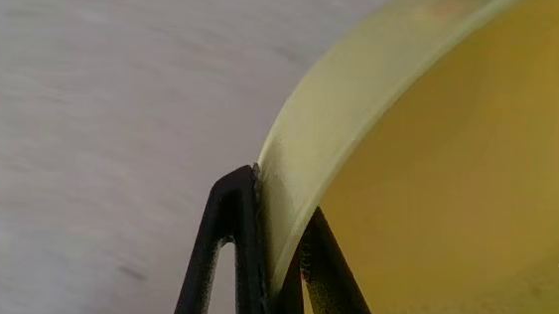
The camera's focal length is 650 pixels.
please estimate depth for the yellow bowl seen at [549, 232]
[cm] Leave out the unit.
17.4
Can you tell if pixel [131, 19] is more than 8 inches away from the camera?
Yes
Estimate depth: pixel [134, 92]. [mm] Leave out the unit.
334
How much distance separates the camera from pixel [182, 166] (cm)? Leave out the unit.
34.3
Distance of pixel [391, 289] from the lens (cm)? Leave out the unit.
17.0
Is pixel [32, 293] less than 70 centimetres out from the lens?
Yes
